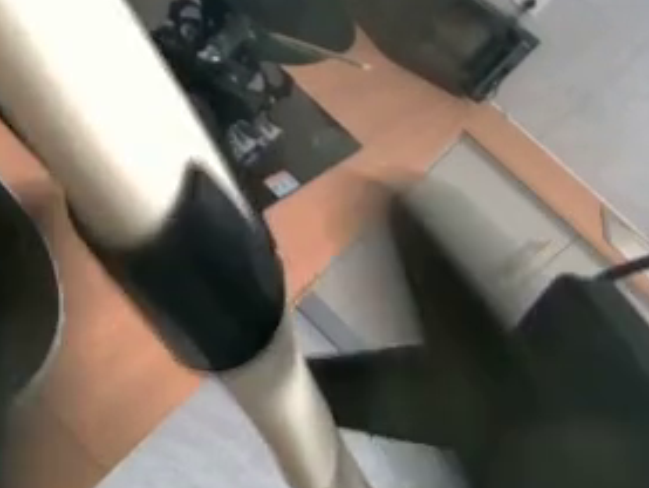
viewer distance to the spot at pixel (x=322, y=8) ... 117 centimetres
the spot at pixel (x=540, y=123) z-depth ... 192 centimetres
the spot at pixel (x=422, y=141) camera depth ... 145 centimetres
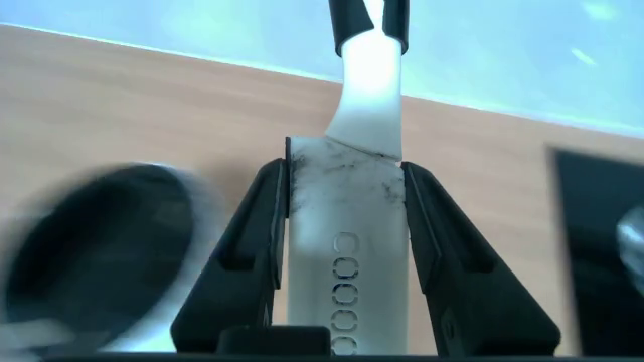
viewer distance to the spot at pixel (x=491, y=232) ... 45 centimetres
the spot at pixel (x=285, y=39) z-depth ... 59 centimetres
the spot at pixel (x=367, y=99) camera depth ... 14 centimetres
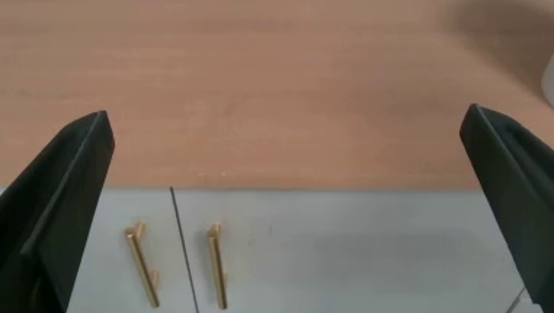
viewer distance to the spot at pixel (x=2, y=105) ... 45 centimetres
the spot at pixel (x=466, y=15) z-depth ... 62 centimetres
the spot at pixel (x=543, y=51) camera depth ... 55 centimetres
